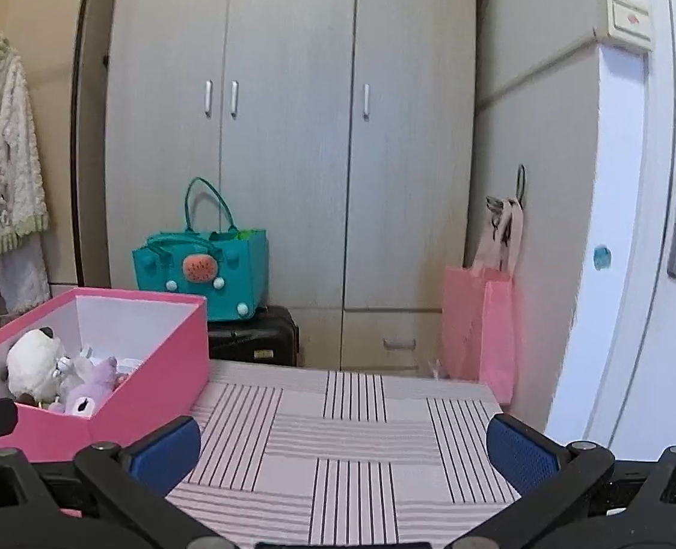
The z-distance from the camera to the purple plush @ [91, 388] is 36.5 centimeters.
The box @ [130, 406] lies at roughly 33.2 centimeters from the camera.
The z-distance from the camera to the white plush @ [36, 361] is 38.9 centimeters.
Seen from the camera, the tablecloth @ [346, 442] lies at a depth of 44.9 centimeters.
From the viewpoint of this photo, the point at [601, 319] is 64.0 centimeters away.
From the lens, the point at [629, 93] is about 55.3 centimeters away.
